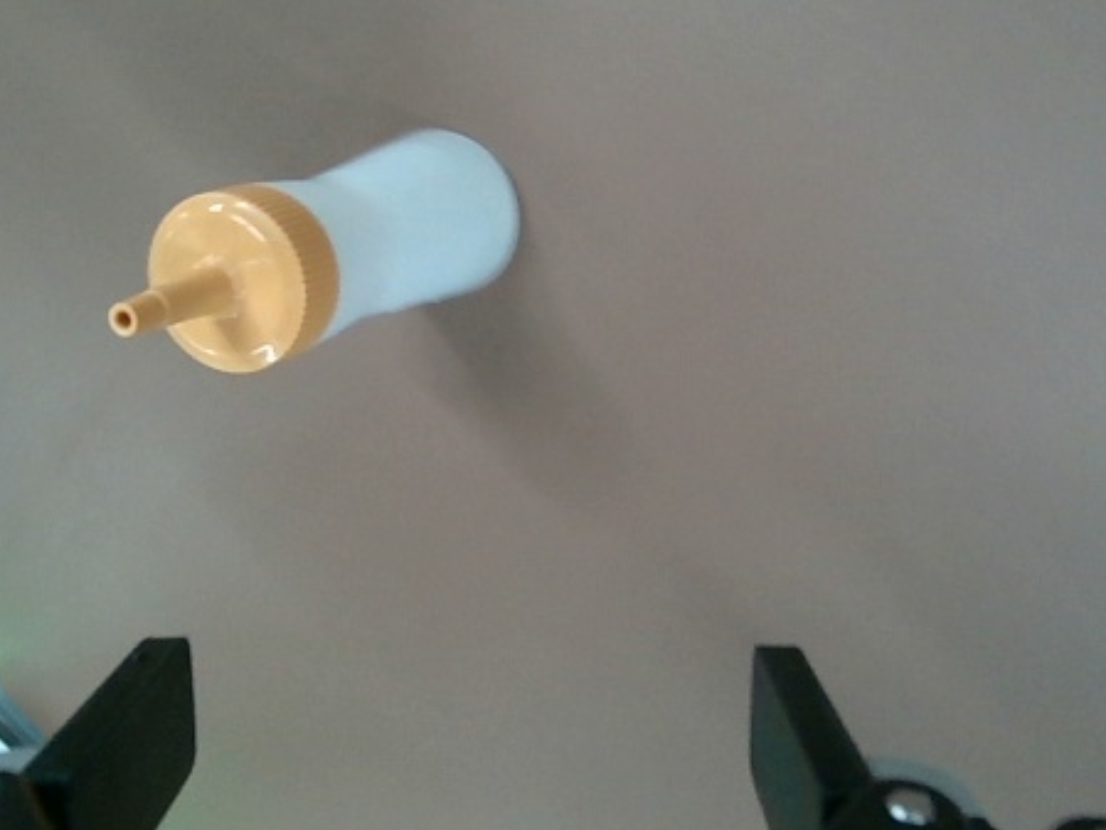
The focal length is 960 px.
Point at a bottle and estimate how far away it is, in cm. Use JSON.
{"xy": [267, 269], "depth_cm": 26.1}
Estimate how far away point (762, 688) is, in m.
0.140
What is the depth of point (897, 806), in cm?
10.3
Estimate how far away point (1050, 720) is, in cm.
37.9
